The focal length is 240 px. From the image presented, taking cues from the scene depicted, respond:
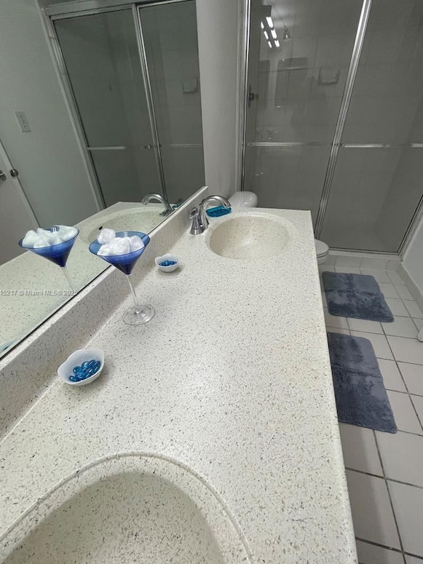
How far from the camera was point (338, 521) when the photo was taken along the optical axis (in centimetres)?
31

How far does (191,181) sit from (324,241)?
72.3 inches

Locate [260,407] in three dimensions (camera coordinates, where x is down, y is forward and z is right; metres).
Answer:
(0.24, 0.44, 0.09)

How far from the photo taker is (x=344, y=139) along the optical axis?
2.12m

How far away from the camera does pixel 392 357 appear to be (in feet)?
4.80

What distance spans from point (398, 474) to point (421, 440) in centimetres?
22

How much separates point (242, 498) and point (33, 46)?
36.3 inches

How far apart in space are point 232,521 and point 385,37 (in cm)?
288

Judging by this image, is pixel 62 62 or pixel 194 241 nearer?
pixel 62 62

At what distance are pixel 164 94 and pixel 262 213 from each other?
658 millimetres

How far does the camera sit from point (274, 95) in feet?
7.10

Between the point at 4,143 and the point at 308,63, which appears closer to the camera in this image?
the point at 4,143

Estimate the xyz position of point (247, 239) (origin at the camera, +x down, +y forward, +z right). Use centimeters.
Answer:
(-22, 126, 19)

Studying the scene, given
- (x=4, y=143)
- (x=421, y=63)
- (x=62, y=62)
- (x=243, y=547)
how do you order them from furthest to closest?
1. (x=421, y=63)
2. (x=62, y=62)
3. (x=4, y=143)
4. (x=243, y=547)

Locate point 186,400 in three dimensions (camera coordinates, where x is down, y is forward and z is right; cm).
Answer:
(23, 46, -5)

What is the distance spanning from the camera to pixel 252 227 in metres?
1.26

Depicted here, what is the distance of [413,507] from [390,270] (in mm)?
2036

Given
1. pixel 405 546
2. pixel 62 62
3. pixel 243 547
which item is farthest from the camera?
pixel 405 546

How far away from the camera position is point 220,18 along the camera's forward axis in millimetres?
1383

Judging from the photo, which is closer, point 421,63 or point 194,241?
point 194,241

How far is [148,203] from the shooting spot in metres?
0.96

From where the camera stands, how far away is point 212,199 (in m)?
1.14

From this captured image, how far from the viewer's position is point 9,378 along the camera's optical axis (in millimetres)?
429
